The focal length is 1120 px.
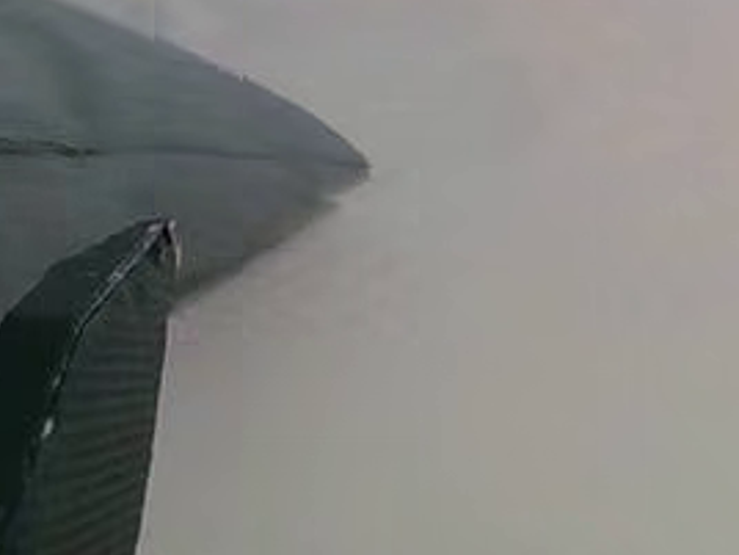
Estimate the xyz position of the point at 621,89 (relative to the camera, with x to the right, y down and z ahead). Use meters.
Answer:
(0.109, -0.081, 0.474)

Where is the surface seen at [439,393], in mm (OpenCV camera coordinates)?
(22, 35, 354)

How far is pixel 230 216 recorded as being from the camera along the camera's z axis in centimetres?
27.5

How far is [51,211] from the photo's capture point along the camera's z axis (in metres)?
0.244

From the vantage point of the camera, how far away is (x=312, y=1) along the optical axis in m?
0.500

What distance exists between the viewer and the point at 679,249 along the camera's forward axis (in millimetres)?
408

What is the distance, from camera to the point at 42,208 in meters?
0.244

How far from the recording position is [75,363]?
3.35 inches

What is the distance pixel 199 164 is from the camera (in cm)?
26.3

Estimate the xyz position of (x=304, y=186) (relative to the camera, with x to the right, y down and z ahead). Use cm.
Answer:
(-1.7, -2.4, 29.6)

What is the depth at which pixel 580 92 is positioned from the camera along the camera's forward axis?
469 mm

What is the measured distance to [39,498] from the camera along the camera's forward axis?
0.078 m
